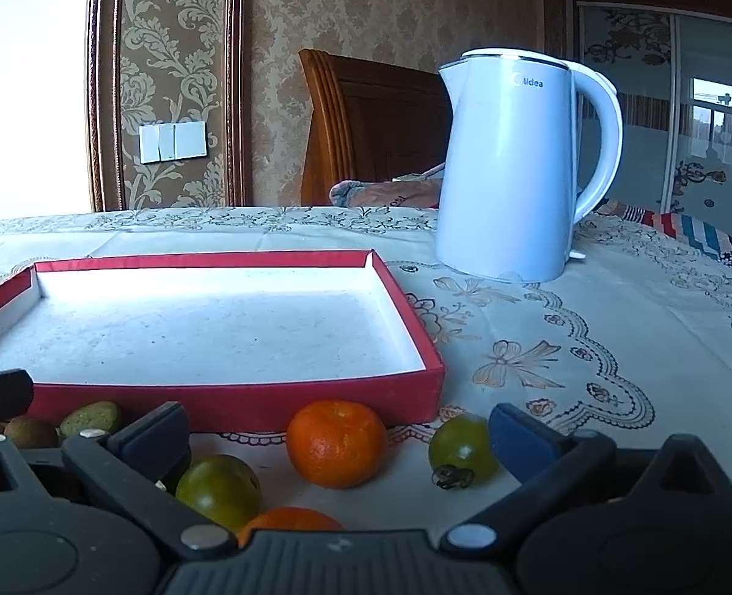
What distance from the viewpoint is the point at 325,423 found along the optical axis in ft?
0.617

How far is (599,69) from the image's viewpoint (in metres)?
2.973

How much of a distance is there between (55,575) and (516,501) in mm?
68

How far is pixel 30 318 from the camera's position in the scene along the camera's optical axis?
307mm

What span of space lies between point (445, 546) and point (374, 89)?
149.7cm

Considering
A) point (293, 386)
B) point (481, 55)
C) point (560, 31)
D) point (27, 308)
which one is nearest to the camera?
point (293, 386)

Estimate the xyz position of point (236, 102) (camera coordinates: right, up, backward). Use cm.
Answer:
(-33.0, 50.4, -106.8)

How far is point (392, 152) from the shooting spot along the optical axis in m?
1.445

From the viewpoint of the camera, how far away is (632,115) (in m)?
2.915

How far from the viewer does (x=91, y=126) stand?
0.812 m

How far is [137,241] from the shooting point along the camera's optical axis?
0.513m

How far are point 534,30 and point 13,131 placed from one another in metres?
2.714

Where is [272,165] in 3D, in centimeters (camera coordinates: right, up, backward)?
(-27.0, 38.5, -126.7)

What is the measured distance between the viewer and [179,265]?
1.196 ft

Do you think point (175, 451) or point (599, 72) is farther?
point (599, 72)

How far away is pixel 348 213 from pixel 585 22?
11.722 feet

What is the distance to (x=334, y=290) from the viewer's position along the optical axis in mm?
385

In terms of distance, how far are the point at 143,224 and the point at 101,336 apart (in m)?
0.365

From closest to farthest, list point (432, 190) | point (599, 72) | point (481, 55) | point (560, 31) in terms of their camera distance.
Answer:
1. point (481, 55)
2. point (432, 190)
3. point (560, 31)
4. point (599, 72)

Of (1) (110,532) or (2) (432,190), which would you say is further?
(2) (432,190)

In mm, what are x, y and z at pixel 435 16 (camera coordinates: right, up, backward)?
(309, 1165, -1625)

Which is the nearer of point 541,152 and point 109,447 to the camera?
point 109,447

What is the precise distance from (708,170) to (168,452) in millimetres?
3770
